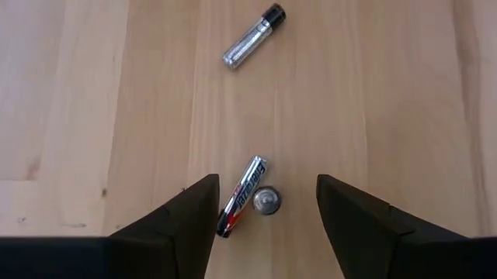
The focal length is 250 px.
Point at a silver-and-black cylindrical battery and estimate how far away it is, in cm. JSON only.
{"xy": [266, 196], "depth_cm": 12.5}
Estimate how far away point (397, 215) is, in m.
0.069
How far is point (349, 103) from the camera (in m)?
0.131
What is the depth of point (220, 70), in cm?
14.4
